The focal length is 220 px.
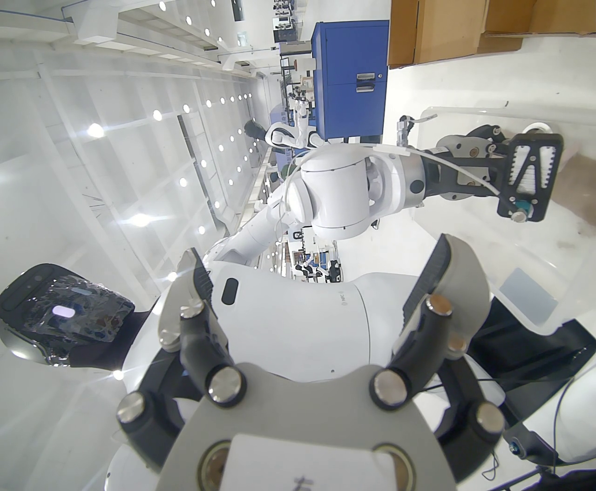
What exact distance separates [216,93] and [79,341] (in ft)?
26.275

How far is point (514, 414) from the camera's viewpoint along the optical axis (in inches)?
24.72

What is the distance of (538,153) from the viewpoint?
6.27 inches

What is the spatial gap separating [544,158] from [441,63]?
41.4 centimetres

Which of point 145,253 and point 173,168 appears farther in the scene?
point 173,168

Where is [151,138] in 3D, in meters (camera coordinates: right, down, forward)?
(-3.129, -1.989, 4.356)

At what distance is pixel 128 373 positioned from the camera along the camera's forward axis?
0.370 meters

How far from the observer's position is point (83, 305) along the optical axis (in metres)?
0.385

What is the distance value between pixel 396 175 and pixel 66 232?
4.157 metres

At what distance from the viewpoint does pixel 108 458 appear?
2.733 meters

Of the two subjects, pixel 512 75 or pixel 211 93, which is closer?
pixel 512 75

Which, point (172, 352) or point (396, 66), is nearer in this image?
point (172, 352)

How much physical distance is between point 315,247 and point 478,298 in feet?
13.101

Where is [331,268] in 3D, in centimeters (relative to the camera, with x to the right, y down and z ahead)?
(44.3, 51.9, 353.6)

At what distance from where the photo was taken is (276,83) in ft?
22.901

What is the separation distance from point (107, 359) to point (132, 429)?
52.3 cm

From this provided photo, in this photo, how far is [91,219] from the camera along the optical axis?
308.8 cm

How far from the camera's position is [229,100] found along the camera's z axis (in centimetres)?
715.5

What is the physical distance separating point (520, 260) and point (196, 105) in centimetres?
727.8

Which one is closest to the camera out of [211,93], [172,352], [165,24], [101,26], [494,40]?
[172,352]

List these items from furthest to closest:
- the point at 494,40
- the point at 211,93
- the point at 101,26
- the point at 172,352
the point at 211,93 → the point at 101,26 → the point at 494,40 → the point at 172,352

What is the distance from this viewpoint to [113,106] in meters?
3.554

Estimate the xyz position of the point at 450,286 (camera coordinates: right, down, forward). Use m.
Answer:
(0.055, 0.019, 0.083)
